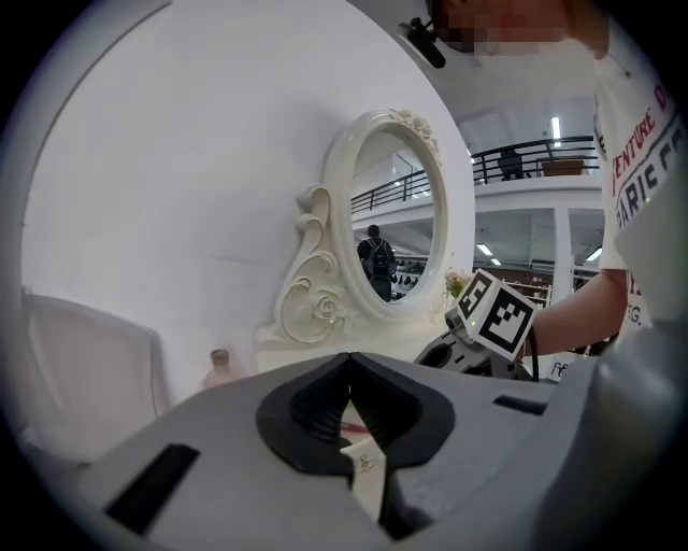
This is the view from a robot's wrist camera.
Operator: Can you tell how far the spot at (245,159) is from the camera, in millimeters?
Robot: 246
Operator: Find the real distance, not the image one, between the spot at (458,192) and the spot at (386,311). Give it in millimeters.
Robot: 725
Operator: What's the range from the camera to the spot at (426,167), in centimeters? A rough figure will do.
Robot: 54
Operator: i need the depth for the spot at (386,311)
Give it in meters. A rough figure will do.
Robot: 0.42
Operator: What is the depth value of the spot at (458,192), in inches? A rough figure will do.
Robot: 26
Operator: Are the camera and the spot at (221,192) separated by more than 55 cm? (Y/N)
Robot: N.
